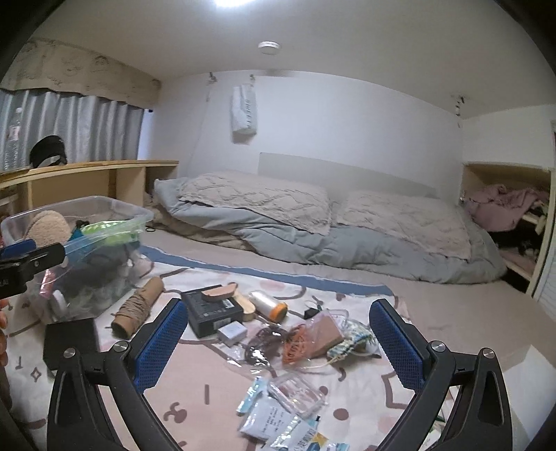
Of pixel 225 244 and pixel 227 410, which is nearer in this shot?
pixel 227 410

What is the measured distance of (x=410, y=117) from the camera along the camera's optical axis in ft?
3.296

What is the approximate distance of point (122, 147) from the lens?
994 mm

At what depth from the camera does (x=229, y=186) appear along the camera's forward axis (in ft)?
2.983

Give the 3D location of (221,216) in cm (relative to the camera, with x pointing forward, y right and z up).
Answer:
(81.7, -22.9, 8.8)

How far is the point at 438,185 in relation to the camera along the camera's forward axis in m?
1.100

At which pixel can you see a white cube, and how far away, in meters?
[233,333], 0.354 meters

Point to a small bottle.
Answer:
(268, 305)

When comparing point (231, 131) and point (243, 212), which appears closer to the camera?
point (243, 212)

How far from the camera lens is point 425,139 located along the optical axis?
1.029 m

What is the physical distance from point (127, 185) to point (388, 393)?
1.383 metres

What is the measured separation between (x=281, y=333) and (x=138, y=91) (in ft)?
5.127

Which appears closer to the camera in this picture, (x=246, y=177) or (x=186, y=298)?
(x=186, y=298)

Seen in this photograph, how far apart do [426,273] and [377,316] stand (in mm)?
808

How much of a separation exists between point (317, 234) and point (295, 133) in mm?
688

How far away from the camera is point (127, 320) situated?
0.302m

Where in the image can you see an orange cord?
[295, 343]

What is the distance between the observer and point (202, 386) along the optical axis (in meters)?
0.245

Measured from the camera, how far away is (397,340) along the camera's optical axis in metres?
0.076

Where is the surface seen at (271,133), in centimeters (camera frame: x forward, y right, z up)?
(114.8, -4.8, 62.1)
